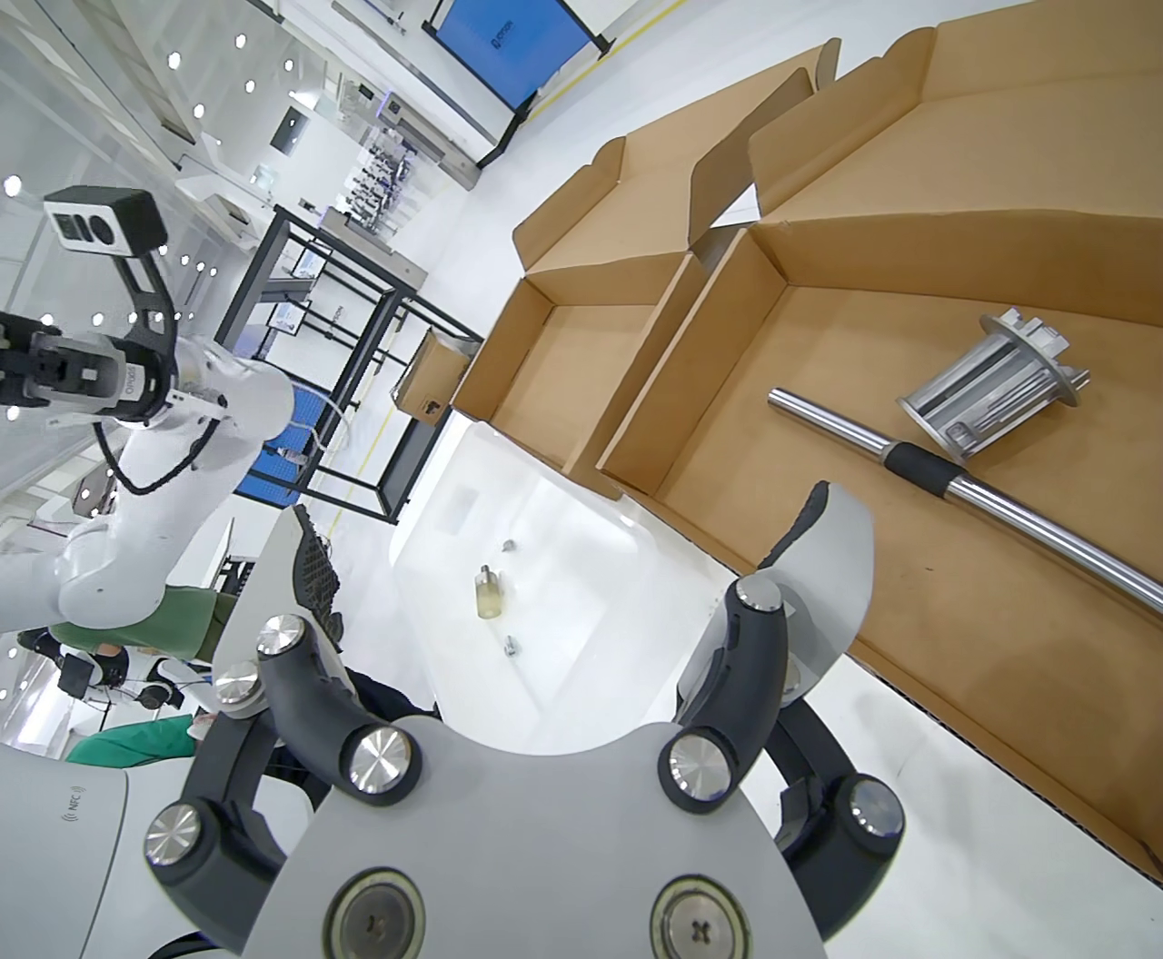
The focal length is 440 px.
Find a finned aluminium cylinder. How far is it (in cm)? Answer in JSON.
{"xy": [995, 386], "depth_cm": 17.6}
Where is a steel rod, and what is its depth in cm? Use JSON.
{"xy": [954, 482], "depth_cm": 19.9}
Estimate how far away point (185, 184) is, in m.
4.182
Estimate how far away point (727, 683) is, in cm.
6.5
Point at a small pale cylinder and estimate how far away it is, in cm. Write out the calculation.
Pixel: (490, 592)
Edges: (488, 565), (491, 618)
Size in the image = sqrt((491 - 488)^2 + (618 - 565)^2) = 53 px
True size ≈ 5.7 cm
Depth = focal length * true size / size in the image = 440 * 5.7 / 53 = 47.3 cm
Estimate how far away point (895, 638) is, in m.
0.207
